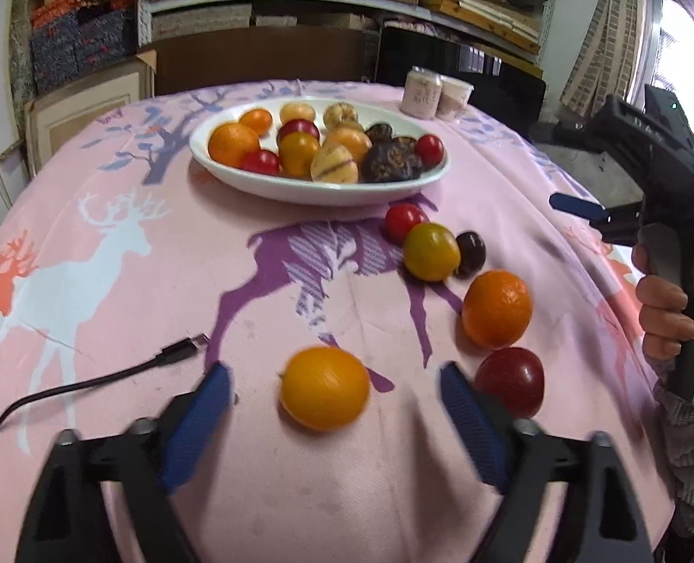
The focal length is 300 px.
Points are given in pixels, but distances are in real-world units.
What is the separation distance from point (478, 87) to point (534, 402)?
1.459 meters

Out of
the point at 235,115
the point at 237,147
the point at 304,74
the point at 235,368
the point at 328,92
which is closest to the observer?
the point at 235,368

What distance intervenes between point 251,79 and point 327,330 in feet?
3.794

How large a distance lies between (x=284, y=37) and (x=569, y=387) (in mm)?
1270

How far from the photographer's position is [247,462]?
4.19 inches

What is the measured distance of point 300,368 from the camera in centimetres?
11.4

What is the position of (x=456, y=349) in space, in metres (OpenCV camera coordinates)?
(0.064, 0.039, 0.163)

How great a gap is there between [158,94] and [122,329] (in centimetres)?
115.0

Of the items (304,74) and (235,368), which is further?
(304,74)

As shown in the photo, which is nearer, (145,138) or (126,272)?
(126,272)

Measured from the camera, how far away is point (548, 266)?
23.0 cm

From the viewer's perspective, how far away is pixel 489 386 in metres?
0.120

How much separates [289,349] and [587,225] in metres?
0.406

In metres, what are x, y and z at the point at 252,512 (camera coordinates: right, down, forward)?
(-0.038, 0.095, 0.091)

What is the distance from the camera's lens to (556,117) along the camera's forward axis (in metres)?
1.173

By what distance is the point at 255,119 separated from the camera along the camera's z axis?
11.10 inches

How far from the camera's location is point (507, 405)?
11.5 centimetres

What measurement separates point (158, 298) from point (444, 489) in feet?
0.609

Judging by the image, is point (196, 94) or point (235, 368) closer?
point (235, 368)

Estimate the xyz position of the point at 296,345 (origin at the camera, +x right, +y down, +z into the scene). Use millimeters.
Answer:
(-26, 33, 151)

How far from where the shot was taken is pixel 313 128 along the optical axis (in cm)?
25.5

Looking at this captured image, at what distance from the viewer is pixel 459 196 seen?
0.285m

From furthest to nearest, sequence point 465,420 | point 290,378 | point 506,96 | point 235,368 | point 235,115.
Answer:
point 506,96 → point 235,115 → point 235,368 → point 290,378 → point 465,420
